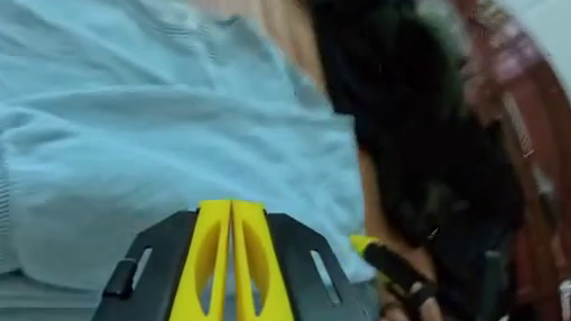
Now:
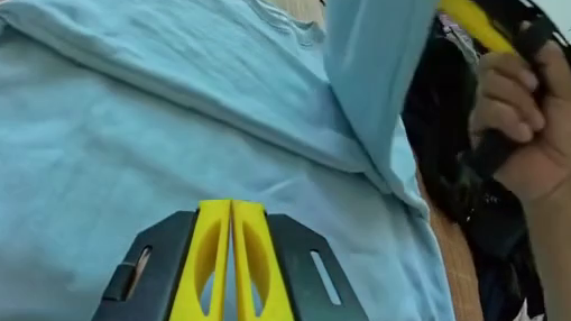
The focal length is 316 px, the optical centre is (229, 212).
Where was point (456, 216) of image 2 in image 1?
[419, 239]
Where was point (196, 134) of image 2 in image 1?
out of view
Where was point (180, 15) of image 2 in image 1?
out of view
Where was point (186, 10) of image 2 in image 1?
out of view
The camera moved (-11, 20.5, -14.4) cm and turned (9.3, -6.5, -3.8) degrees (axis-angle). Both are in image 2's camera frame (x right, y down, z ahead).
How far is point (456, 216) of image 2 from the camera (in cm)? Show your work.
Same point in image 1: (419, 239)
Lens distortion: too large to triangulate
Depth by eye ≈ 79.4 cm
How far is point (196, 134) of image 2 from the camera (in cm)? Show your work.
Same point in image 1: out of view, so can't triangulate
Depth by eye ≈ 33.6 cm
